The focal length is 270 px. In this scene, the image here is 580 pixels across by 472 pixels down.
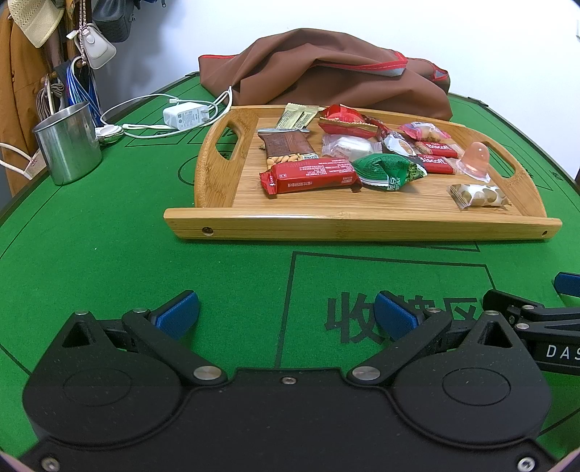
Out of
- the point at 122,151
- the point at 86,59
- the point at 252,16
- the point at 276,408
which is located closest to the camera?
the point at 276,408

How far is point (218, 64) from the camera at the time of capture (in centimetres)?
58.1

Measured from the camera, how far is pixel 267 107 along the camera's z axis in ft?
1.16

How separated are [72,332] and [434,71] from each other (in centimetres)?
66.8

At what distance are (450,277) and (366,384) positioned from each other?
0.15 meters

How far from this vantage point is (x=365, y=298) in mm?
159

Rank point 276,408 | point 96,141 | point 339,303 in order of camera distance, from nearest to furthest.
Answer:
1. point 276,408
2. point 339,303
3. point 96,141

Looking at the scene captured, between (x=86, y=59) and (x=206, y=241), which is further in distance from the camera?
(x=86, y=59)

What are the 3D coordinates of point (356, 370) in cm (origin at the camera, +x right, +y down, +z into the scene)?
(1.7, 3.6, 6.1)

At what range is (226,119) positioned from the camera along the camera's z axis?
28.0 centimetres

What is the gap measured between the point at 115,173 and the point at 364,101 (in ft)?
1.16

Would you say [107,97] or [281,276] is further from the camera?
[107,97]

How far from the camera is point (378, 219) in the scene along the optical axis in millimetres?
173

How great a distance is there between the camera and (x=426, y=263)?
17.9 cm

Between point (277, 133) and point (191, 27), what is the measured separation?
745mm

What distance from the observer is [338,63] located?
32.0cm

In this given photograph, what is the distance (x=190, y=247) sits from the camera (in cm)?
19.0

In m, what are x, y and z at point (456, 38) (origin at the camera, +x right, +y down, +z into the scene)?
(0.531, -0.603, 0.569)

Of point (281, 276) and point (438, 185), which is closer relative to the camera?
point (281, 276)

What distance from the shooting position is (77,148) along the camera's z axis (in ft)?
0.85

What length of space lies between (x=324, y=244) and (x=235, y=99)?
29.5cm

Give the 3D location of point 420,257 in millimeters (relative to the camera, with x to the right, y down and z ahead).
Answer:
(97, 21, 183)
